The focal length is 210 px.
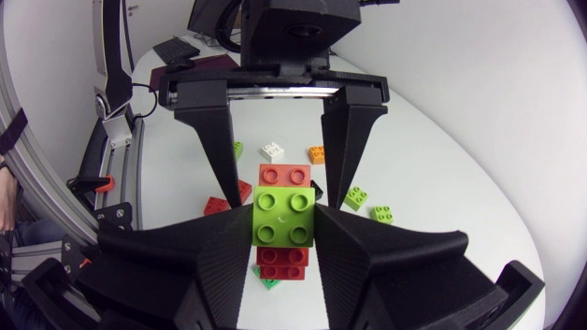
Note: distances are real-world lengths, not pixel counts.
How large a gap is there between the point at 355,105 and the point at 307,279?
0.238m

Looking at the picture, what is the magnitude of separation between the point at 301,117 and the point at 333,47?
0.713m

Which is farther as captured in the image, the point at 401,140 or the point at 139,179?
the point at 401,140

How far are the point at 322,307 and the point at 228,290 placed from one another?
23.5cm

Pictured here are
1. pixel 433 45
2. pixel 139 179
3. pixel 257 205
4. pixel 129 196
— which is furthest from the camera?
pixel 433 45

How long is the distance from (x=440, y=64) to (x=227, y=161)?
781mm

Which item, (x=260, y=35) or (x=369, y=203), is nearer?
(x=260, y=35)

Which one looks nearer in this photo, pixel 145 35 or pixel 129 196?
pixel 129 196

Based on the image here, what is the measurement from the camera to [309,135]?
48.2 cm

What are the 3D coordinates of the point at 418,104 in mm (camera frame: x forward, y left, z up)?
(693, -482, 226)

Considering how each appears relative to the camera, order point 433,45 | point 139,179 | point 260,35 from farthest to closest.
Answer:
point 433,45 → point 139,179 → point 260,35

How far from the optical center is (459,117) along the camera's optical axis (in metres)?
0.554

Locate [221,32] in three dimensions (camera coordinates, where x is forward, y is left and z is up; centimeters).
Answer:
(16.0, 6.5, 12.1)

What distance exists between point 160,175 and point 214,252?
37.5 centimetres

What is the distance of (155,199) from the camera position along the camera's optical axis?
0.310m

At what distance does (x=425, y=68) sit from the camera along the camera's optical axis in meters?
0.609

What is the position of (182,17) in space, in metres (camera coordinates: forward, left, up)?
(1.901, 1.370, 1.818)

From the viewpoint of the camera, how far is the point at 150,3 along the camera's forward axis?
1.524 m

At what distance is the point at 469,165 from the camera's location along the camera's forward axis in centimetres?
49.3

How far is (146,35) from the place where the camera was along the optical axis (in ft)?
5.859

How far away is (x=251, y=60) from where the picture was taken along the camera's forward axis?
0.338ft

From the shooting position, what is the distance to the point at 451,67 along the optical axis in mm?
514

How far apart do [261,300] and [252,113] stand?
1.378ft
